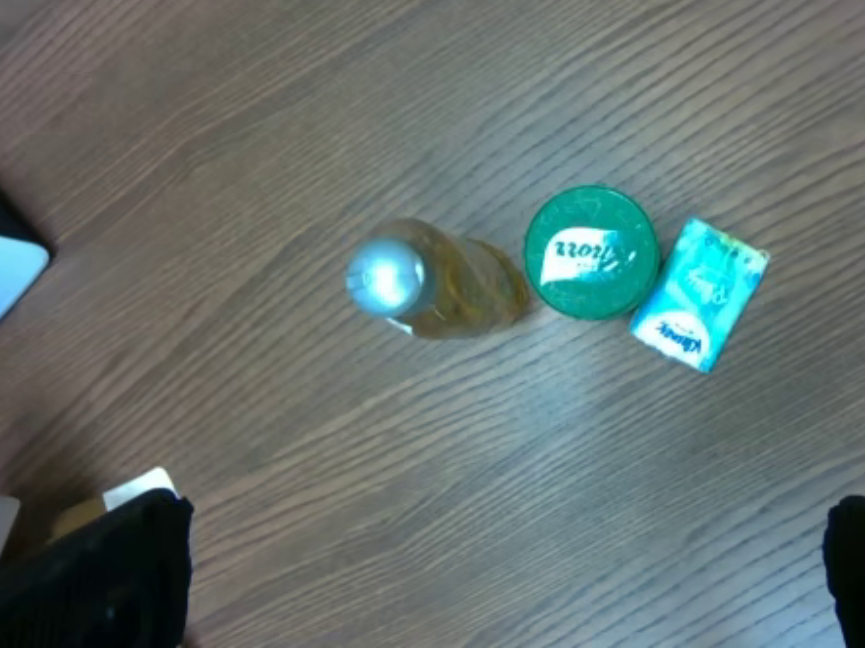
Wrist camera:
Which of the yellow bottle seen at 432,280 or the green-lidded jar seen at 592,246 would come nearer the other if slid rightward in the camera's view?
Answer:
the yellow bottle
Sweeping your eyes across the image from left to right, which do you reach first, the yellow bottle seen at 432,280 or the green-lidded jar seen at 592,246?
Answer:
the yellow bottle
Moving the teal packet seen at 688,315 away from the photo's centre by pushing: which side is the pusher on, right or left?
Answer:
left
